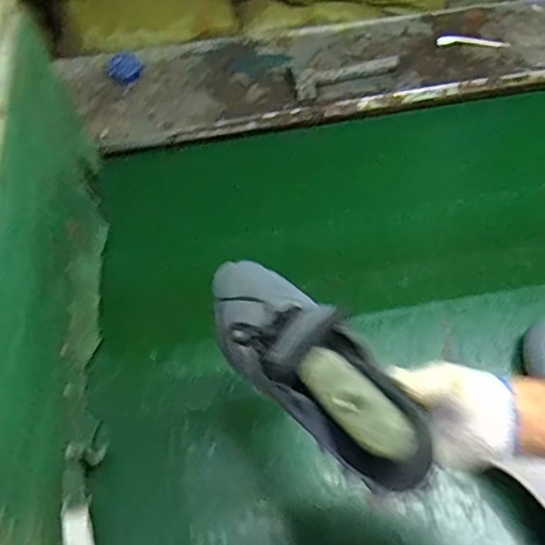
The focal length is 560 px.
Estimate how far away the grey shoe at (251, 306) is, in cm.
50.1
